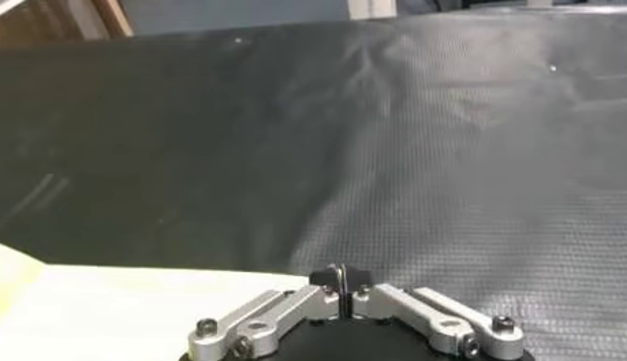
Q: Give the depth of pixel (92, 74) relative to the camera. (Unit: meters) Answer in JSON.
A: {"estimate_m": 0.462}
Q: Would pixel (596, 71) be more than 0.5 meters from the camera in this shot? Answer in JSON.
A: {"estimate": false}
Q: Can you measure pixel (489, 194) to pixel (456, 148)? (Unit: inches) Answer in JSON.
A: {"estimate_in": 1.7}
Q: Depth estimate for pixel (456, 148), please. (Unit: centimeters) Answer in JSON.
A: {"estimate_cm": 28.8}
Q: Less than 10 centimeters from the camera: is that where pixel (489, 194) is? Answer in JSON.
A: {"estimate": false}
